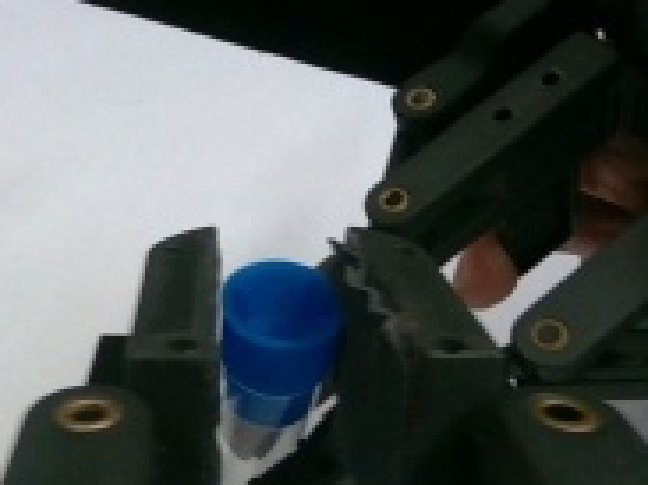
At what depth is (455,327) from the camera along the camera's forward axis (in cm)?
8.0

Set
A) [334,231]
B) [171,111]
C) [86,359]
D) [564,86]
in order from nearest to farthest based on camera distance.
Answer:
[564,86] < [86,359] < [334,231] < [171,111]

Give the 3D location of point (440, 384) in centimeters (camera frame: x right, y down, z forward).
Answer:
(1.1, 1.3, 7.5)

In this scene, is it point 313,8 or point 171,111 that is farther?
point 313,8

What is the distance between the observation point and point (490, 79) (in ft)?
0.504

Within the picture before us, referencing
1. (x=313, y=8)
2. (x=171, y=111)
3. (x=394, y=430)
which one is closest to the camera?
(x=394, y=430)

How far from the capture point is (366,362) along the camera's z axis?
0.087 meters

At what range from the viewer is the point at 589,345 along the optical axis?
114 mm

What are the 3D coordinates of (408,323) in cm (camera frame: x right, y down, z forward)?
(0.8, 0.8, 8.0)

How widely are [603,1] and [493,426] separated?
0.106 meters

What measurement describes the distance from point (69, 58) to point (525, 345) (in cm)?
41.3

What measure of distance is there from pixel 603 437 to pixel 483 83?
96 mm

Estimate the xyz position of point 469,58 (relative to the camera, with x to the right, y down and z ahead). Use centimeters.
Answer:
(2.7, -3.5, 15.4)

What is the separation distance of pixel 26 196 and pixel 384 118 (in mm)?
219

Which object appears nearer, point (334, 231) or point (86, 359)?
point (86, 359)

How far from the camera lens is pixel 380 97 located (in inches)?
19.43

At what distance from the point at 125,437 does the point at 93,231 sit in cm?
29.6

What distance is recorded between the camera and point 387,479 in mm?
80

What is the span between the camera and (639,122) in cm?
15.4

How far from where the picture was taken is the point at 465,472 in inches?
3.10

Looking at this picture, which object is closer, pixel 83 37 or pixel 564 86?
pixel 564 86

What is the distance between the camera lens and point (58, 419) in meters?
0.065

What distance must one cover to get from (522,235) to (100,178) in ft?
0.860
